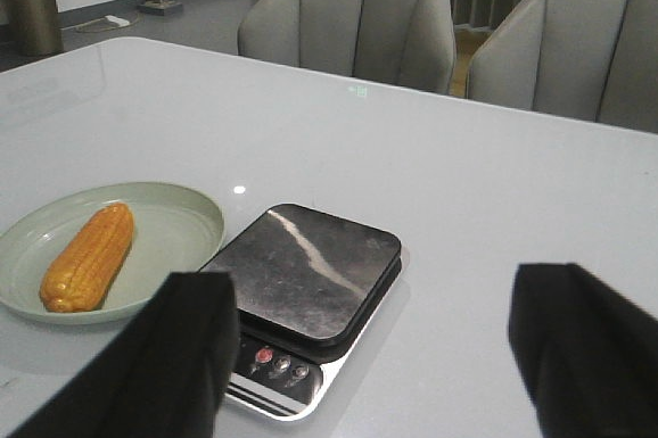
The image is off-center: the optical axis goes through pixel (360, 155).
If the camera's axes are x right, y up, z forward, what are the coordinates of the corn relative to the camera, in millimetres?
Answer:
[-216, -96, 429]
